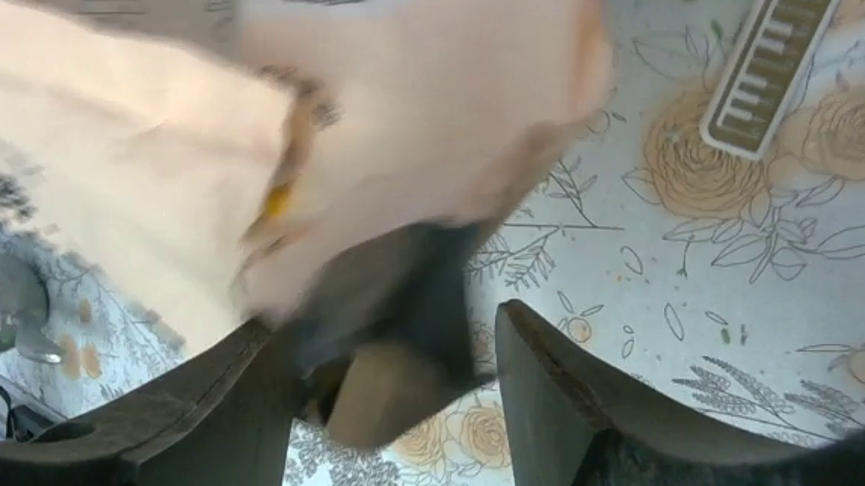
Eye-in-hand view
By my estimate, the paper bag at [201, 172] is 0.133 meters from the camera.
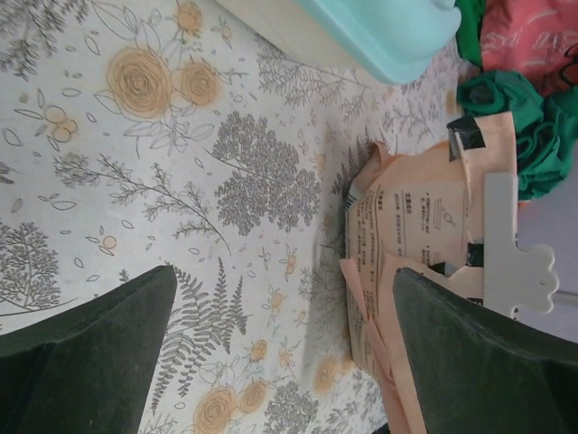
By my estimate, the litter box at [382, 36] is 0.226 meters from the camera.
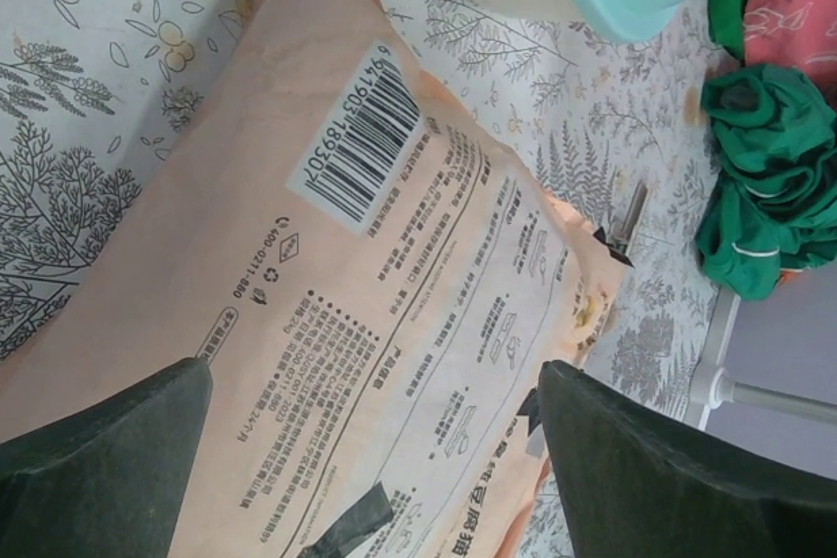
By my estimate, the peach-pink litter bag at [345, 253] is 0.205 meters from the camera.
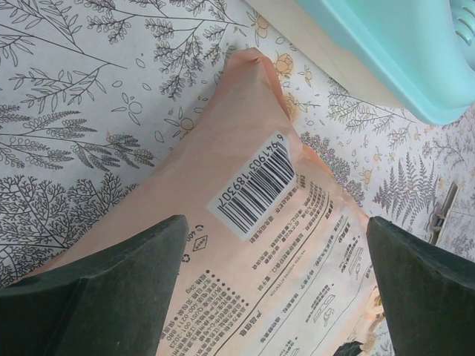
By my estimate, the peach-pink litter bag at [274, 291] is 0.204 meters from the camera.
